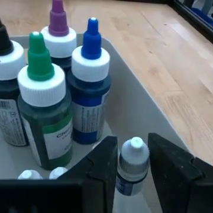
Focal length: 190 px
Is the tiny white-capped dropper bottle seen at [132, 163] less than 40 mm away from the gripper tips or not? Yes
